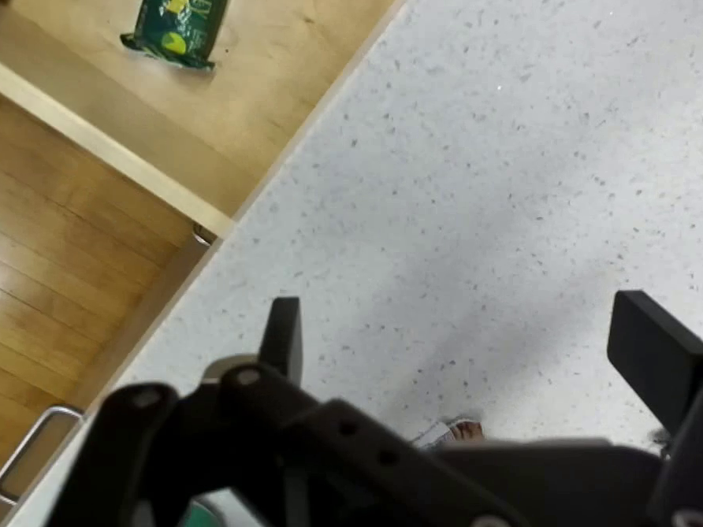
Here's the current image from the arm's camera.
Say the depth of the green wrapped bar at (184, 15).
approx. 32.4 cm
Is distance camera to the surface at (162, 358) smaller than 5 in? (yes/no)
no
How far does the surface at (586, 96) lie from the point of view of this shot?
approx. 22.8 cm
